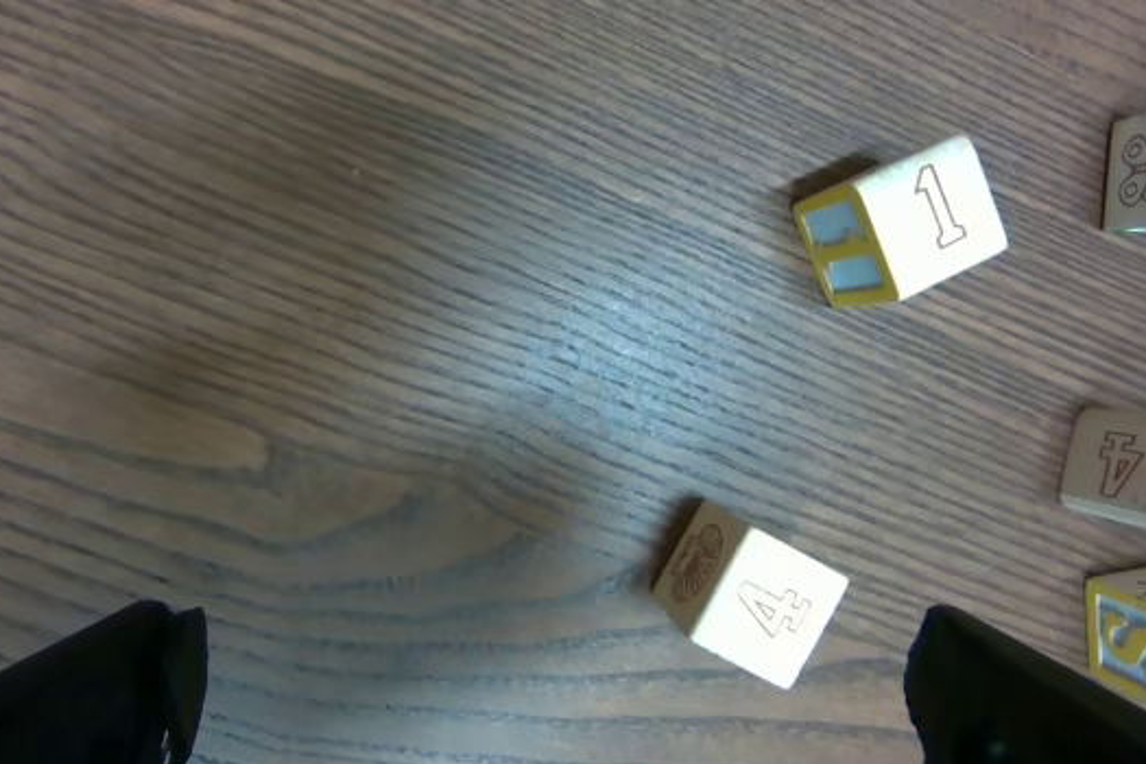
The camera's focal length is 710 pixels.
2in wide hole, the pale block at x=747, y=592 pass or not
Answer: Yes
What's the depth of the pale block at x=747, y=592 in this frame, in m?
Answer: 0.162m
